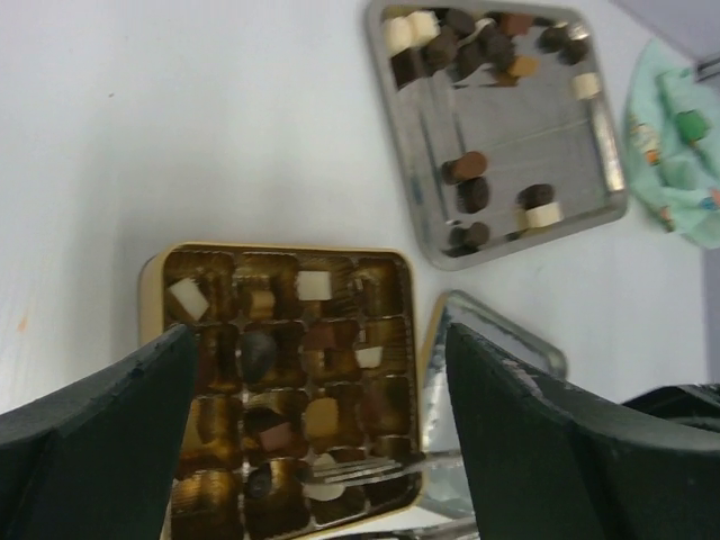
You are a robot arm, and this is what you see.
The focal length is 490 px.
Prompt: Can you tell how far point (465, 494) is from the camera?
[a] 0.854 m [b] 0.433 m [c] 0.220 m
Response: b

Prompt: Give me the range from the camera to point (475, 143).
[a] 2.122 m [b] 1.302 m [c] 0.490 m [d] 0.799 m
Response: c

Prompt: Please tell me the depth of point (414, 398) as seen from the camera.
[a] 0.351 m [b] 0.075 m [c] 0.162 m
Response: a

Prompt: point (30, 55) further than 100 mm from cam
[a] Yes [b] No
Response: a

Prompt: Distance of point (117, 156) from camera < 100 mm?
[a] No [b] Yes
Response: a

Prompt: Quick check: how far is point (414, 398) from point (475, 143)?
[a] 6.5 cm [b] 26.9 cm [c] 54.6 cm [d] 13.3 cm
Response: b

